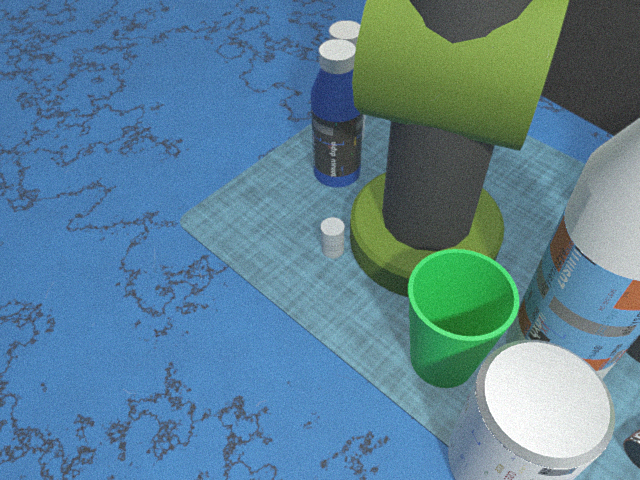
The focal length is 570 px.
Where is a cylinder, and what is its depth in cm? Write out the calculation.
Position in the image: (332, 237)
Edge pixels: (332, 218), (332, 257)
Span in the image = 257 - 218 = 39 px
Real span ≈ 3.6 cm
Depth = focal length * real span / span in the image = 570 * 3.6 / 39 = 52.6 cm
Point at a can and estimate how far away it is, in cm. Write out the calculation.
Position in the image: (532, 416)
Edge pixels: (462, 410), (613, 410)
Span in the image = 613 - 462 = 151 px
Real span ≈ 8.1 cm
Depth = focal length * real span / span in the image = 570 * 8.1 / 151 = 30.6 cm
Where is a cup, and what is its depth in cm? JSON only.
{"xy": [457, 308], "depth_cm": 43.7}
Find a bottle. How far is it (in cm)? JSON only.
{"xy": [336, 117], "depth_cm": 49.8}
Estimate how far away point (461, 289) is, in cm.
42.2
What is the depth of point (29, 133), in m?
0.630
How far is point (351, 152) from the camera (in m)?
0.535
